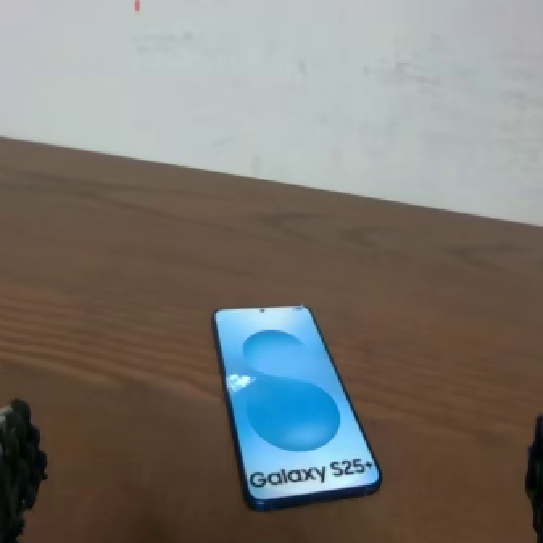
Question: Q: in the gripper's frame, how should the end effector translate to align with the phone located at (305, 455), in m?
Answer: 0.009 metres right and 0.148 metres down

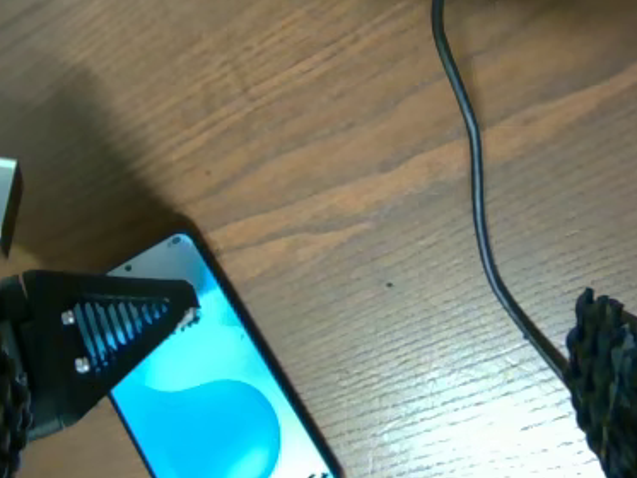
Question: Q: in the gripper's frame, how should the end effector translate to align with the phone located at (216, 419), in m?
Answer: 0.034 metres left and 0.174 metres down

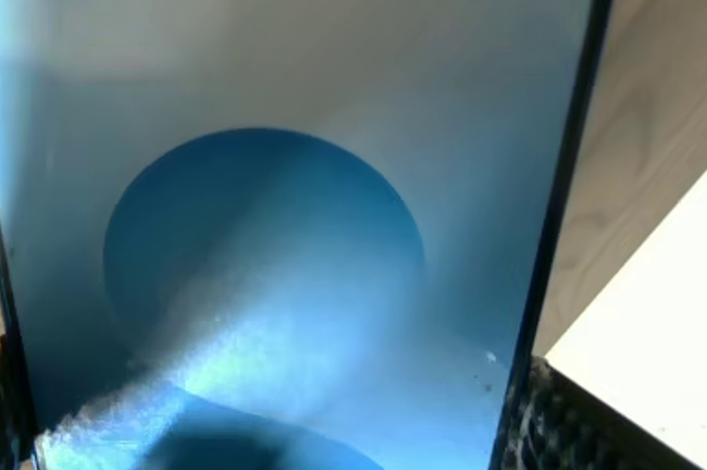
Question: Q: in the gripper's frame, how should the end effector translate to align with the phone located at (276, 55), in m?
Answer: 0.002 metres right and 0.055 metres up

